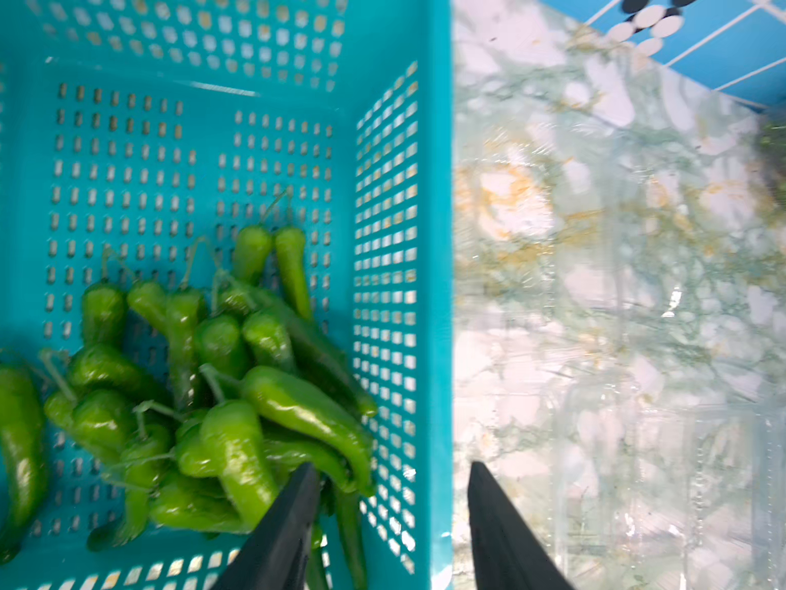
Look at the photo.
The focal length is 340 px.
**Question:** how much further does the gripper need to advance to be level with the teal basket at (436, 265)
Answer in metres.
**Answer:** 0.089

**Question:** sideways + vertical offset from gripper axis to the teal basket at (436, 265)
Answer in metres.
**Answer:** right: 0.026, up: 0.024

